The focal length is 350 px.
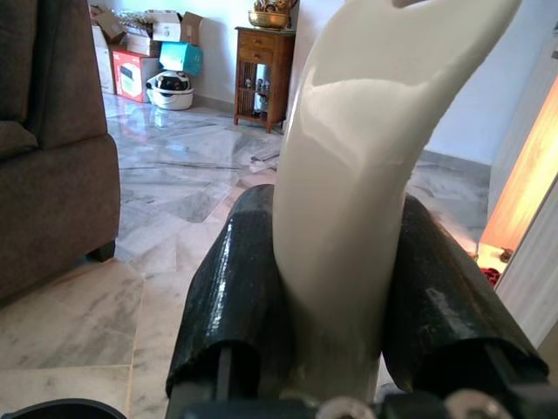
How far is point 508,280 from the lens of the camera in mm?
881

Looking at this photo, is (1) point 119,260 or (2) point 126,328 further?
(1) point 119,260

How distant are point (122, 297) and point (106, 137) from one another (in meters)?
0.484

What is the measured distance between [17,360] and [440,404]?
1118 millimetres

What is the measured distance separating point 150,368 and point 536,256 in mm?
942

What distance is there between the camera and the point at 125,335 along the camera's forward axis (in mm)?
969

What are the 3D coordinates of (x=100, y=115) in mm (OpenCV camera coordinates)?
(-494, -245, 974)

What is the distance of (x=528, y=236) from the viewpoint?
0.857m

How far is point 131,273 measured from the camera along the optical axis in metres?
1.181

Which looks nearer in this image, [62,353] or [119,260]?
[62,353]

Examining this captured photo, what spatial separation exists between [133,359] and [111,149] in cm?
57.7

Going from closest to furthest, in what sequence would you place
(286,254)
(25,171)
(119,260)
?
(286,254) < (25,171) < (119,260)

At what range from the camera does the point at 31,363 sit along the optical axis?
2.883ft

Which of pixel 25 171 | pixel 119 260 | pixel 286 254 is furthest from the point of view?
pixel 119 260

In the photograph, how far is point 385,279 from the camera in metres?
0.061

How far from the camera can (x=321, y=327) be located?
0.062 meters

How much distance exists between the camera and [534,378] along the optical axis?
7.1cm

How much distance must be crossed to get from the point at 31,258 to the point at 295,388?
42.81 inches

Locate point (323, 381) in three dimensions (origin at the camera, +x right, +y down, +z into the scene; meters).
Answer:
(0.008, 0.034, 0.067)

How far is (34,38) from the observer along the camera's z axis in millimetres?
828

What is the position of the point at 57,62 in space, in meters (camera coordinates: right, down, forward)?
(-0.538, -0.344, 0.857)

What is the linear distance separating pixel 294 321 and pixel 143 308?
1112 millimetres
